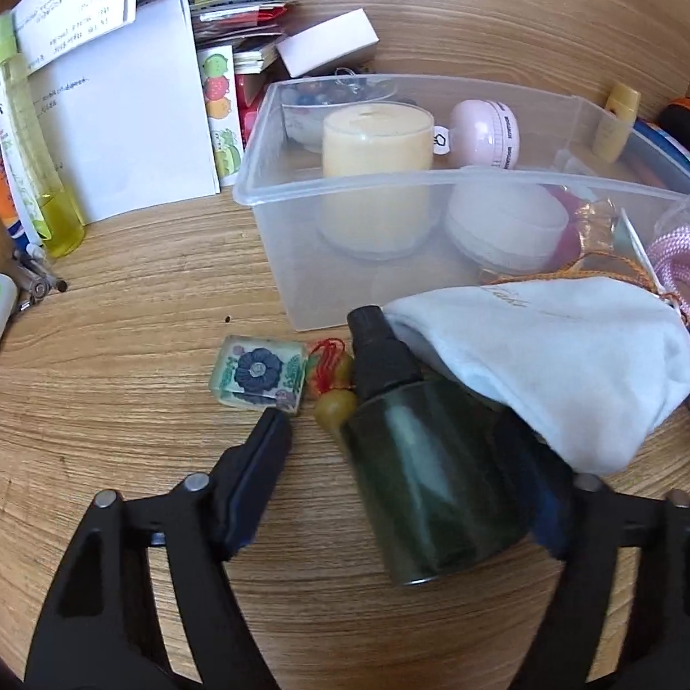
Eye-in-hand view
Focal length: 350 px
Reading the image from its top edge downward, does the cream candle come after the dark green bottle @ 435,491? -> no
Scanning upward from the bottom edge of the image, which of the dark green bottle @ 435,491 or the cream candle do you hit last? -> the cream candle
